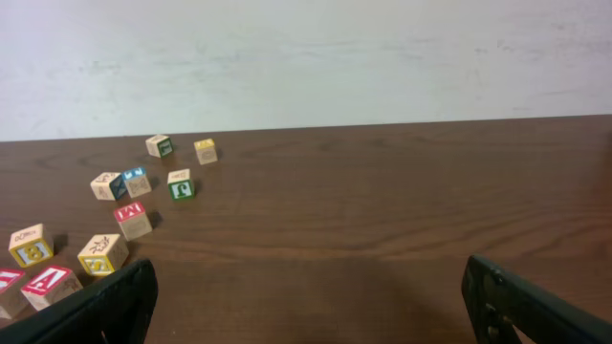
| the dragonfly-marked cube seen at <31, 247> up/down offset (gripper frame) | 14 centimeters down |
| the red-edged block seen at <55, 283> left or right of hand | left |
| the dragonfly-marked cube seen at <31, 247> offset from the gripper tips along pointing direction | 19 centimeters |
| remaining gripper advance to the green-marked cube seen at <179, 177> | 31 centimeters |
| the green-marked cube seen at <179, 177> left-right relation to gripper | left |
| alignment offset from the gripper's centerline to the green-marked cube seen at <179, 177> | 17 centimeters left, then 11 centimeters down |
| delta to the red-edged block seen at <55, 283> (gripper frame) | 22 centimeters left, then 14 centimeters down, then 14 centimeters forward |
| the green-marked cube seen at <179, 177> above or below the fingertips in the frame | above |
